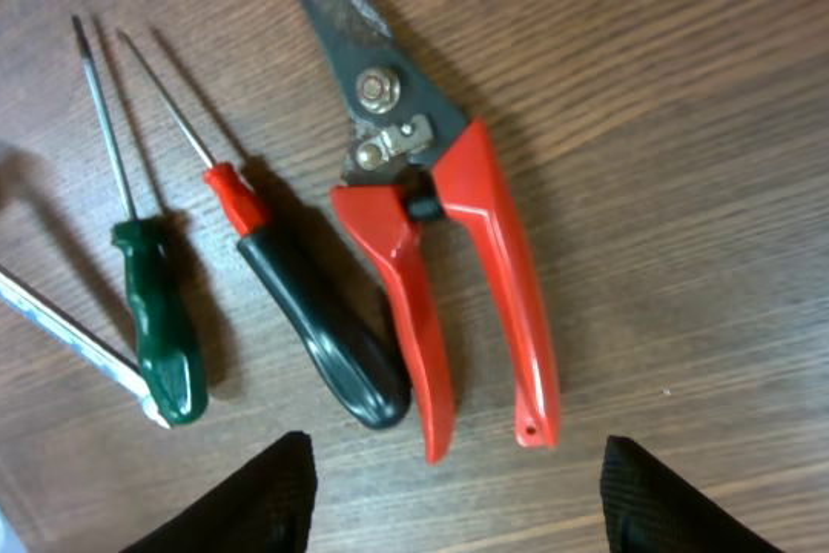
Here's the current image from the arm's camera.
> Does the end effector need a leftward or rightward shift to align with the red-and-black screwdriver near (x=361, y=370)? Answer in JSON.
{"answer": "left"}
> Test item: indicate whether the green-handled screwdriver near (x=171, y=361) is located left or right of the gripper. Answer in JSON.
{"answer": "left"}
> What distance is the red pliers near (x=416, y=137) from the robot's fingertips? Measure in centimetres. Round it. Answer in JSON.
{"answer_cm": 9}
